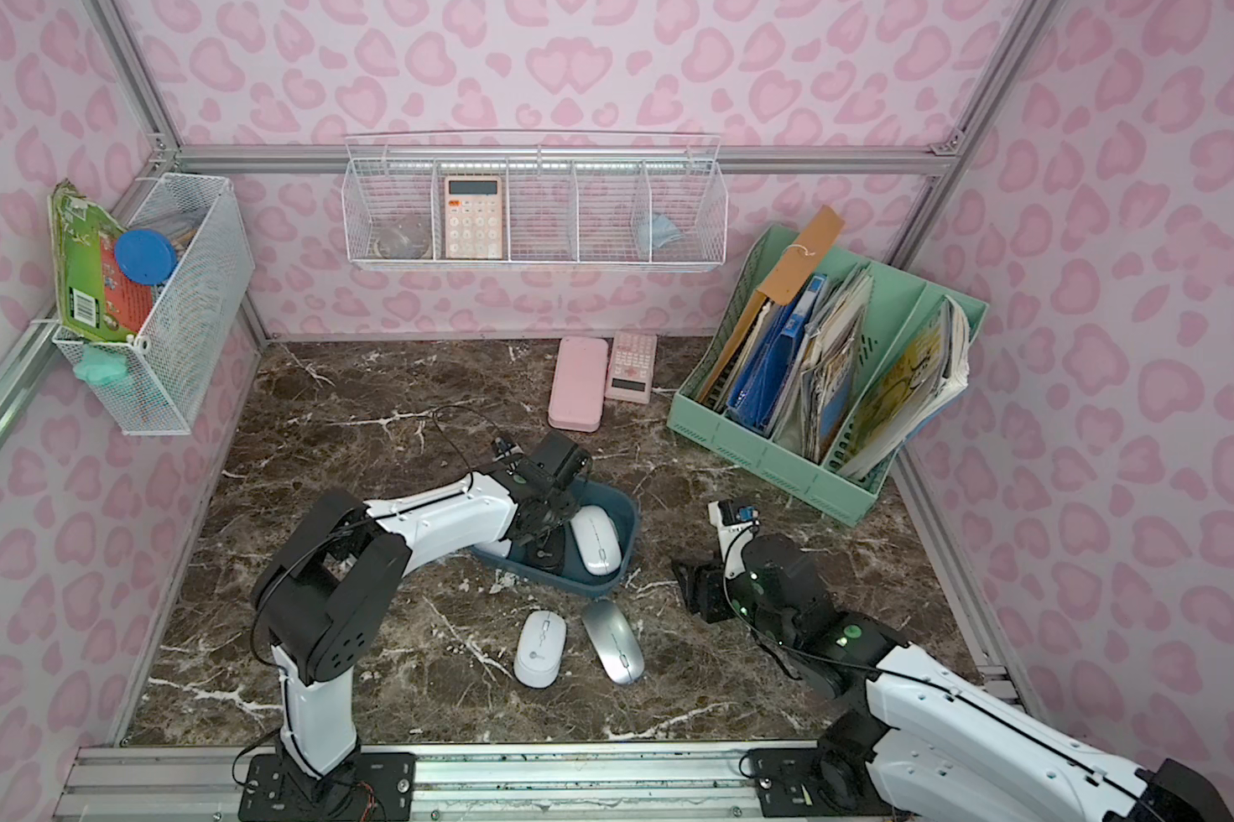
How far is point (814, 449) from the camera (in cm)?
95.4
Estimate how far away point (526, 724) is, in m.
0.797
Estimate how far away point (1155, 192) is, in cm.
69.1
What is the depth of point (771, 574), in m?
0.636
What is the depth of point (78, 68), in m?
0.784
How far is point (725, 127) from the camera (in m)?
0.961
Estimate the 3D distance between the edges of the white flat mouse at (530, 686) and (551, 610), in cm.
9.9
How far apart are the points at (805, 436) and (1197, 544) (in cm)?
41.0
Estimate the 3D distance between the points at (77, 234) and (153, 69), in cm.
31.5
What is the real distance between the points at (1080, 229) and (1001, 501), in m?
0.390
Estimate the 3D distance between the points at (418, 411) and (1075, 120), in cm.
101.7
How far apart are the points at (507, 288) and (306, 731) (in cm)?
81.1
